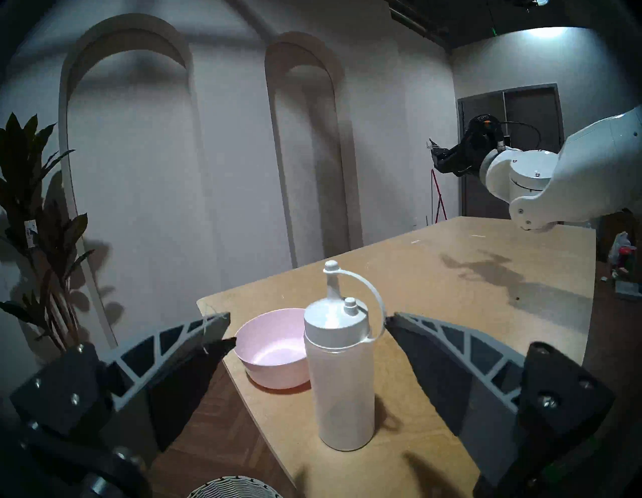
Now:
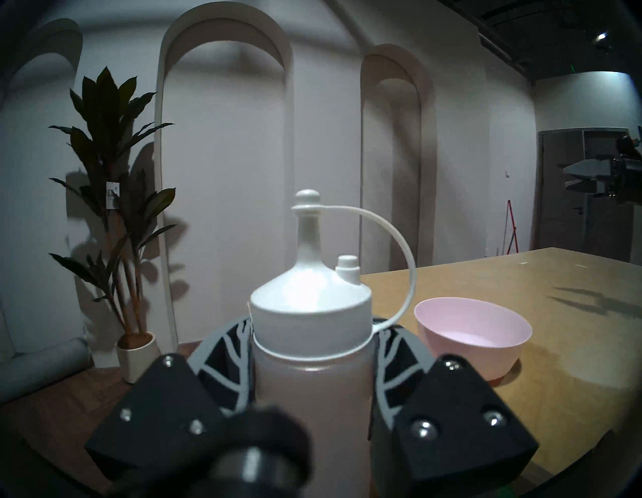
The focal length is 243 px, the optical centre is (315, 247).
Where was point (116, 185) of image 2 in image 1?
[33, 222]
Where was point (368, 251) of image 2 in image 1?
[301, 243]
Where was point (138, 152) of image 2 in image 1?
[49, 183]
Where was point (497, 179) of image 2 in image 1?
[419, 151]
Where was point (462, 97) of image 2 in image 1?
[374, 77]
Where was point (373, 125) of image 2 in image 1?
[287, 115]
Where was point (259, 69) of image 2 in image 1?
[160, 75]
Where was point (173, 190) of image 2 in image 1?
[84, 216]
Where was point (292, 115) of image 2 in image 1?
[197, 117]
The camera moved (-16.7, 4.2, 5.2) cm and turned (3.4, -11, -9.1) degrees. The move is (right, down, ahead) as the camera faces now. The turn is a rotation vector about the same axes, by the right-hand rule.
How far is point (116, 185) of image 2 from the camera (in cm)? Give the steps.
Match in image 1: (33, 222)
Lens distortion: too large to triangulate
Depth ≈ 102.4 cm
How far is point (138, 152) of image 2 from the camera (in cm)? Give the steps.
Match in image 1: (49, 183)
Lens distortion: too large to triangulate
Depth ≈ 115.7 cm
